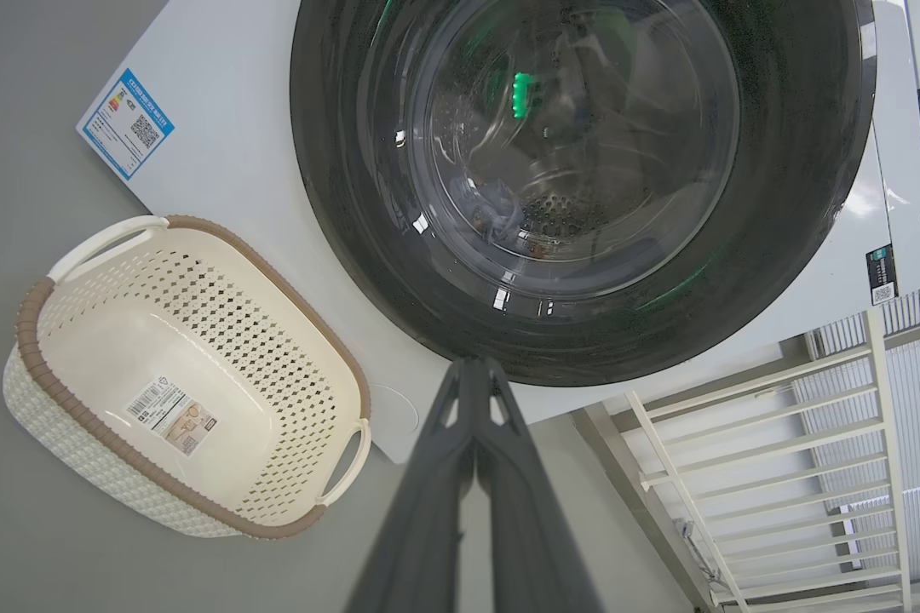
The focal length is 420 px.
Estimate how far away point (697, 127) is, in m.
0.339
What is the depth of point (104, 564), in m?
0.328
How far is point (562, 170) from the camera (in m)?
0.401
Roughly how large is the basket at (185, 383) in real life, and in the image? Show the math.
True size ≈ 28.0 cm
Endpoints: (57, 263), (323, 511)
Size in the image = √((323 - 57)² + (511 - 263)²) = 364 px
